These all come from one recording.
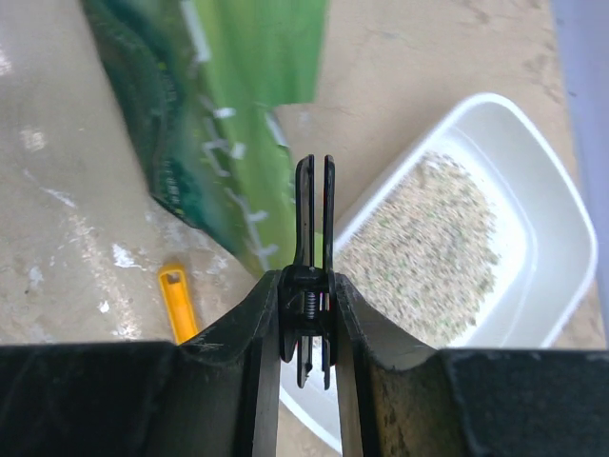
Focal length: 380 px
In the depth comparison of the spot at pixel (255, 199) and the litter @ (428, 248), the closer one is the spot at pixel (255, 199).
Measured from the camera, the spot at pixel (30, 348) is 34 mm away.
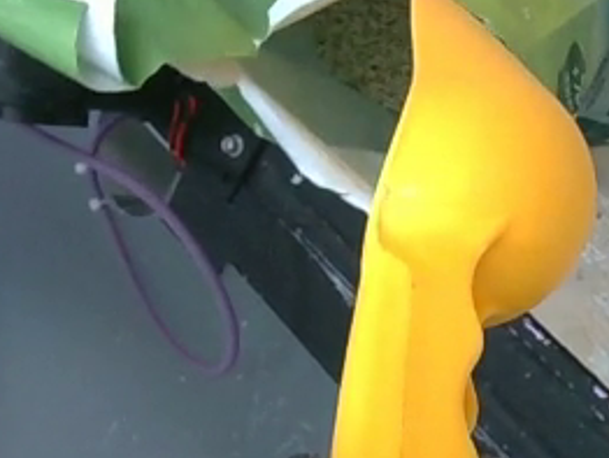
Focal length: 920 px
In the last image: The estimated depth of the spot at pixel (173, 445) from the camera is 624 mm.
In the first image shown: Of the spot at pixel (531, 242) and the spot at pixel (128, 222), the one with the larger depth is the spot at pixel (531, 242).
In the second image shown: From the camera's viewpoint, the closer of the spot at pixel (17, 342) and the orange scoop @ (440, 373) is the orange scoop @ (440, 373).
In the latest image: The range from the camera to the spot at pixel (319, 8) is 253 mm.
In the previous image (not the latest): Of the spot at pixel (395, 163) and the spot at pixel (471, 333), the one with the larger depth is the spot at pixel (471, 333).
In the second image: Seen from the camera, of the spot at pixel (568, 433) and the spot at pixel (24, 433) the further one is the spot at pixel (24, 433).
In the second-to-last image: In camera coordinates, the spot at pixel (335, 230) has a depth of 355 mm.
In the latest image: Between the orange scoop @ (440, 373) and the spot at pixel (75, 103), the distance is 424 mm.
